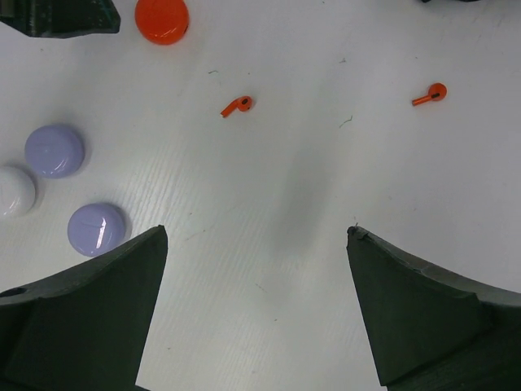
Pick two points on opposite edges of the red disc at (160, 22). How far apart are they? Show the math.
Real span ≈ 4.7 cm
Opposite edges: (136, 22), (188, 22)
Span in the image = 188 - 136 = 52 px
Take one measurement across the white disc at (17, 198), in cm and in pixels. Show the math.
Real span ≈ 4.4 cm
Opposite edges: (17, 169), (17, 216)
Span in the image = 216 - 169 = 47 px
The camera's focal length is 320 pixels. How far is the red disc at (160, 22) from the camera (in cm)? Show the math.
Depth = focal length * real span / span in the image = 320 * 4.7 / 52 = 28.9 cm
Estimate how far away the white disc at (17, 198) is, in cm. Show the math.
Depth = focal length * real span / span in the image = 320 * 4.4 / 47 = 30.0 cm
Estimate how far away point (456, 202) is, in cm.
30.3
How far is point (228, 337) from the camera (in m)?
0.301
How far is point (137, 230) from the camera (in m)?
0.301
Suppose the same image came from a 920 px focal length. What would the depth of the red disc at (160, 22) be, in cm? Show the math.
Depth = focal length * real span / span in the image = 920 * 4.7 / 52 = 83.2 cm
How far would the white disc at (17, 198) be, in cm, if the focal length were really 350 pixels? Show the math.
Depth = focal length * real span / span in the image = 350 * 4.4 / 47 = 32.8 cm
